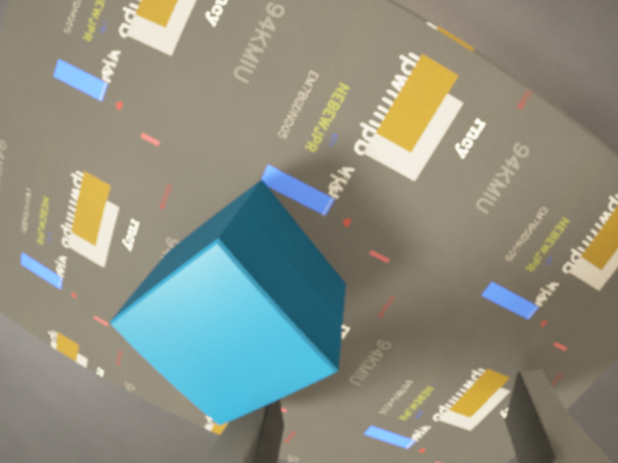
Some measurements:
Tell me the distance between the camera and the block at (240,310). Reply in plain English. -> That's 0.080 m.
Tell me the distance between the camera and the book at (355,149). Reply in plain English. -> That's 0.101 m.
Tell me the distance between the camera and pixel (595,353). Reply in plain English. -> That's 0.116 m.
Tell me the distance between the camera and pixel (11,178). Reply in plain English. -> That's 0.116 m.
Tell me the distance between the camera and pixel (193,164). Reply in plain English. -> That's 0.107 m.
